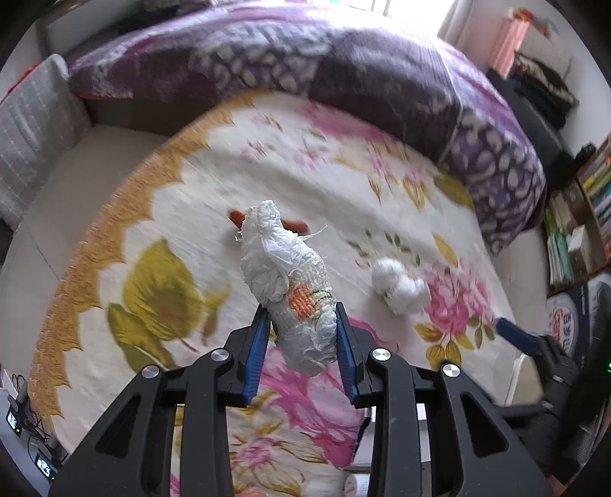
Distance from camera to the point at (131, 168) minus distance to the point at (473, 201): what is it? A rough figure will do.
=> 21cm
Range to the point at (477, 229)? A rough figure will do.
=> 29cm
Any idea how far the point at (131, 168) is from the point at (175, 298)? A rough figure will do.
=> 65cm
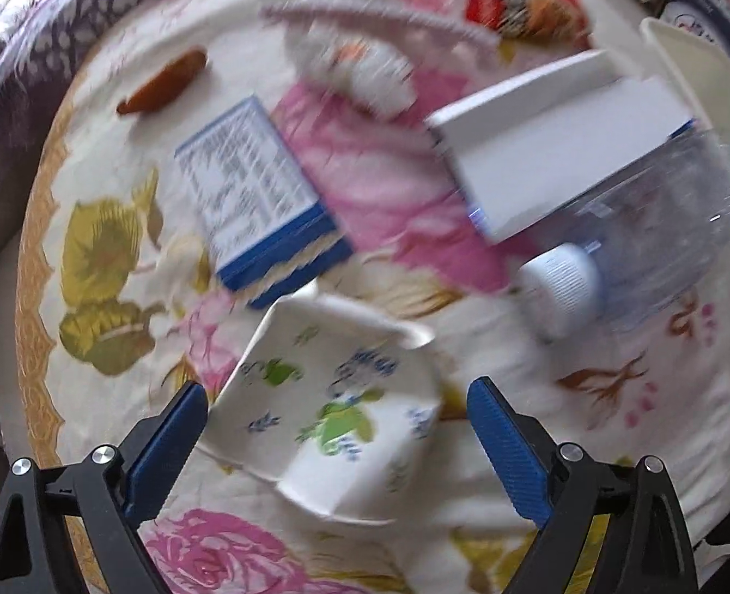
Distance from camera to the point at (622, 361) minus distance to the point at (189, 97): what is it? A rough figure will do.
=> -6cm
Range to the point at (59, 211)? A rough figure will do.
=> 19cm
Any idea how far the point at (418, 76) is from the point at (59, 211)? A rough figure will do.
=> 30cm
